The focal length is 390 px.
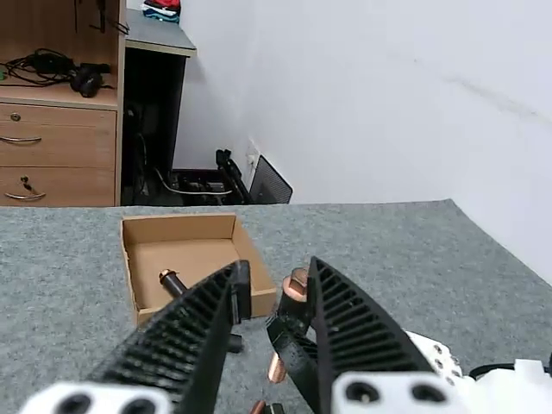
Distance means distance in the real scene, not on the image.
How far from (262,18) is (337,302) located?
1596mm

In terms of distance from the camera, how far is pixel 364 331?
9.4cm

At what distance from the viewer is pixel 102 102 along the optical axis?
1.21 m

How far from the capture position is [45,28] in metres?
1.24

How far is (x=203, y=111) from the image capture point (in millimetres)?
1707

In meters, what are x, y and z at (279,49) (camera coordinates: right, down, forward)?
(0.053, -0.553, 1.415)

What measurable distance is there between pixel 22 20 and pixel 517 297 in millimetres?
1447

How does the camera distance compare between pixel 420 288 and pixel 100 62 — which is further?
pixel 100 62

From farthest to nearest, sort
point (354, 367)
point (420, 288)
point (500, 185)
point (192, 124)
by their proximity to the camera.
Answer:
1. point (192, 124)
2. point (500, 185)
3. point (420, 288)
4. point (354, 367)

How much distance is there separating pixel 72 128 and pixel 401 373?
4.334ft

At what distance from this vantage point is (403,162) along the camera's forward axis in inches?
36.07

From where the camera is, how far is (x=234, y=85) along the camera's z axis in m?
1.68

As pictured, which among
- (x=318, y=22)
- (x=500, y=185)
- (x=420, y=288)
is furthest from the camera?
(x=318, y=22)

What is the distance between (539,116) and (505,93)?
0.241 ft

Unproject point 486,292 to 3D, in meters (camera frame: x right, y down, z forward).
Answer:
(0.306, 0.124, 0.546)

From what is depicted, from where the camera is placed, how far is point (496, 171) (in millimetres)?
713

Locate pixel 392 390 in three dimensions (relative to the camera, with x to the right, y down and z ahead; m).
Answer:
(0.024, 0.035, 0.074)

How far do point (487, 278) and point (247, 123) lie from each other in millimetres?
1332

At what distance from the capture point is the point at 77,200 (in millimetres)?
1338

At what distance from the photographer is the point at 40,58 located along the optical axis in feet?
4.05

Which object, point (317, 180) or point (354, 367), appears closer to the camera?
point (354, 367)

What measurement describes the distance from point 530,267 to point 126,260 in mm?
648
